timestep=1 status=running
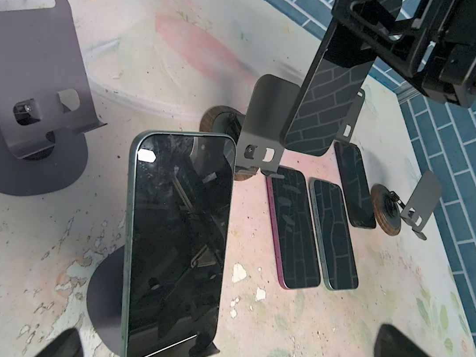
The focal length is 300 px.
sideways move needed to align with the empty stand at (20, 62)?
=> left by 11.8 centimeters
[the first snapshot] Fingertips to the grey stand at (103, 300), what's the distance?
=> 17.9 centimeters
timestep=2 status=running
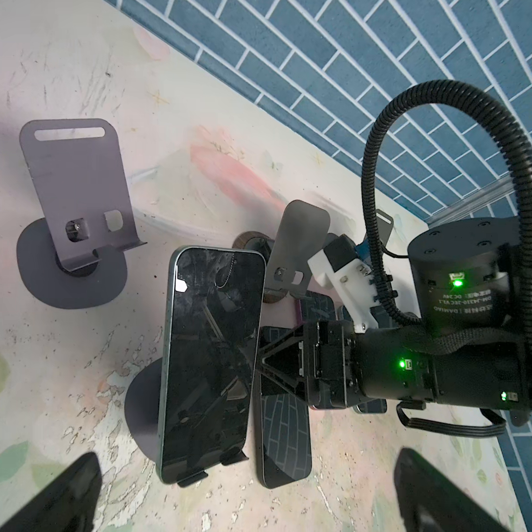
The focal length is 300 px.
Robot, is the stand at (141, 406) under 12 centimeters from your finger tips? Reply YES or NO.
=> NO
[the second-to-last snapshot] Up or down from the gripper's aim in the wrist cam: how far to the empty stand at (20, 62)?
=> up by 6.2 centimeters
